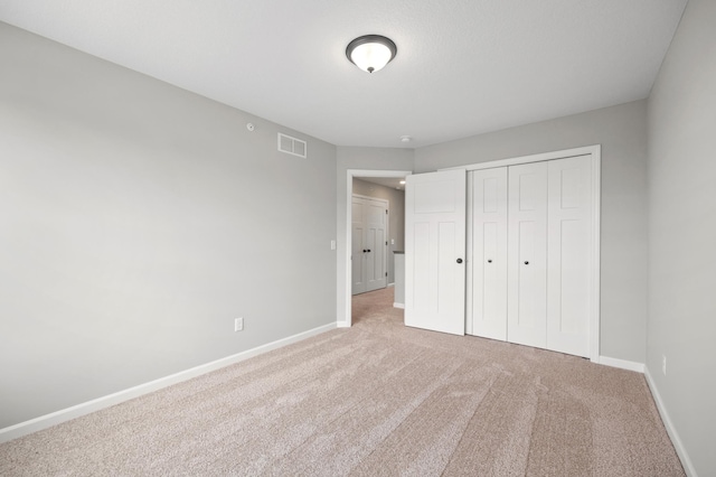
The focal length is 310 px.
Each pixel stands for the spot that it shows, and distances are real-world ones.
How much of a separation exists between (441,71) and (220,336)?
9.76 feet

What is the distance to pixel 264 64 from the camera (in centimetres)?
225

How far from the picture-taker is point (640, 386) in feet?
8.11

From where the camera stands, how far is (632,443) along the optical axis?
1779mm

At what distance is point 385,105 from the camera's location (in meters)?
2.93

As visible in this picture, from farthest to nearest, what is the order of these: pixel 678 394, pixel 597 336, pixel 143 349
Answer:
pixel 597 336, pixel 143 349, pixel 678 394

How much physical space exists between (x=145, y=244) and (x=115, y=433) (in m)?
1.27

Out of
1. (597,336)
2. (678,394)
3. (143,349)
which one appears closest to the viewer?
(678,394)

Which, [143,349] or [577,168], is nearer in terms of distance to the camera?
[143,349]

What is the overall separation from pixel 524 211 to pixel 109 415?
4092 millimetres

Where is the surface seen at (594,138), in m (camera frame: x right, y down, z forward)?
(2.32, -0.98, 2.99)

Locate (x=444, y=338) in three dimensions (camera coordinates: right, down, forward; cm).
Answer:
(104, 121, 368)

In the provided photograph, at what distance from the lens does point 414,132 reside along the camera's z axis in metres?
3.66

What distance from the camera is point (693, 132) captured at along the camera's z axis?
5.21 ft

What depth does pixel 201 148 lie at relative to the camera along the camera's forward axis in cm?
273

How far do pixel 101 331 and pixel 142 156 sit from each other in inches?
52.2

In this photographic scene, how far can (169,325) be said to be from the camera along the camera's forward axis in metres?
2.53

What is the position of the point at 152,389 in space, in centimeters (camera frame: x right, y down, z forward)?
(-162, 119, 241)

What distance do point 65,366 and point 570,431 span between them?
3.27m

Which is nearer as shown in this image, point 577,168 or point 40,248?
point 40,248

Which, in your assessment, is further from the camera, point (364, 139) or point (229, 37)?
point (364, 139)

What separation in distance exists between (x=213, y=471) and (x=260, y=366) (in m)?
1.31

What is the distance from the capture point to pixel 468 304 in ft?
12.6
